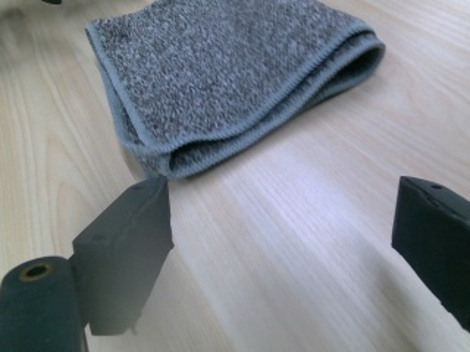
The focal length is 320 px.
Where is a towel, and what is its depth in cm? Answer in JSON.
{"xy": [218, 66], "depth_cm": 17.5}
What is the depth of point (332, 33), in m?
0.156
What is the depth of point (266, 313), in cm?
11.8
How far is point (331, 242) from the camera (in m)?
0.128
